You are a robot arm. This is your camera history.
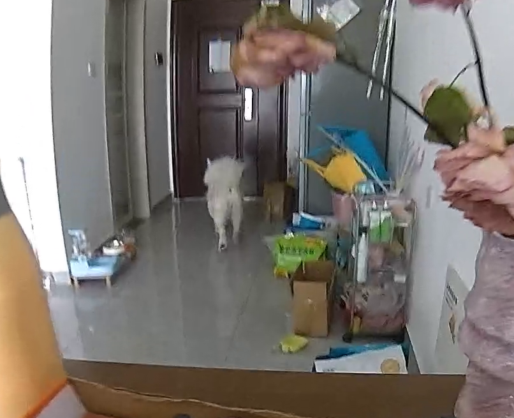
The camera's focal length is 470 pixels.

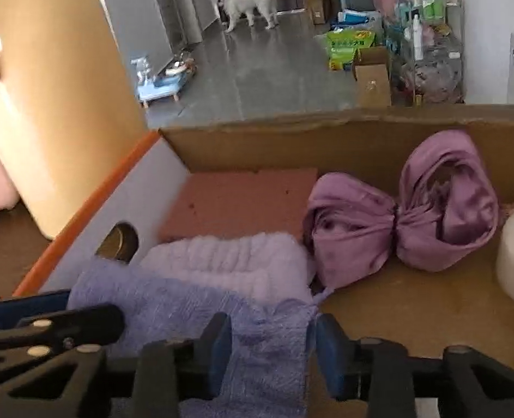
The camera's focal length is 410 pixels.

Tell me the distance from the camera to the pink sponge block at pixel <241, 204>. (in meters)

0.27

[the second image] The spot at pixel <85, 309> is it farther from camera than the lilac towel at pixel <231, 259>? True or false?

false

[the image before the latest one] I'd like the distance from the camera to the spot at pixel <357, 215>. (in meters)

2.08

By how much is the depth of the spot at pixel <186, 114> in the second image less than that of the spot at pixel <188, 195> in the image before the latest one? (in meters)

2.42

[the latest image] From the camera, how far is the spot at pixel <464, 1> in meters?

1.42

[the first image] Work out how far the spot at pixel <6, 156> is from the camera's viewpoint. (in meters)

2.67

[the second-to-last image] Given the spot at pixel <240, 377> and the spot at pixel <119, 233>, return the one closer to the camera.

spot at pixel <240, 377>

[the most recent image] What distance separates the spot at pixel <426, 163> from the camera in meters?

0.20

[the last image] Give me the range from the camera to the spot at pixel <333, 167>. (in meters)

0.27

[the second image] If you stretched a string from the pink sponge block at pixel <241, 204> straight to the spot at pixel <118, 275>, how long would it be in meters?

0.11

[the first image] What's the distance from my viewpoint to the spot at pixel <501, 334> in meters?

0.39

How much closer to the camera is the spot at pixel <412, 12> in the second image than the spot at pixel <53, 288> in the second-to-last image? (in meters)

1.33

